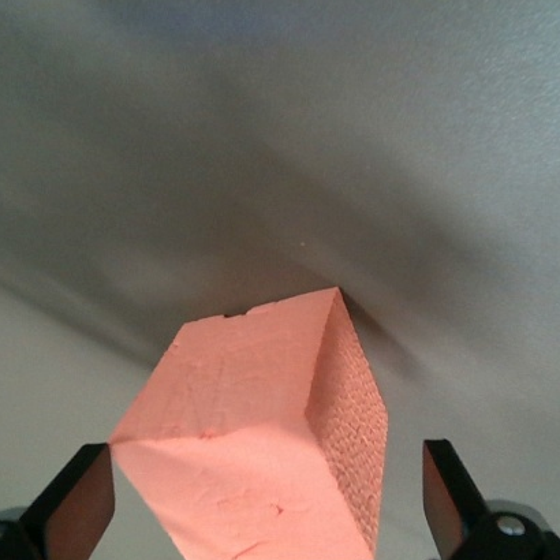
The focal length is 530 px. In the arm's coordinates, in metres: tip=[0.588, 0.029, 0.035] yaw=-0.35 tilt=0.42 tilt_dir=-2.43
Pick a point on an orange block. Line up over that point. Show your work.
Orange block: pixel (260, 458)
Going straight down, the gripper lands at: (269, 454)
Error right in the image ≈ 0.005 m
Error up in the image ≈ 0.022 m
Image right, in the arm's axes = (cos(yaw), sin(yaw)) = (cos(-0.35), sin(-0.35)) = (0.939, -0.343)
Image up, in the arm's axes = (-sin(yaw), cos(yaw)) = (0.343, 0.939)
Move = error right × image right + error up × image up = 0.005 × (0.939, -0.343) + 0.022 × (0.343, 0.939) = (0.012, 0.019) m
New position = tip + move = (0.588, 0.029) + (0.012, 0.019) = (0.600, 0.048) m
Distance to move = √(0.012² + 0.019²) = 0.022 m
Lined up before the move (within 0.02 m)? 0.022 ≥ 0.02, so no
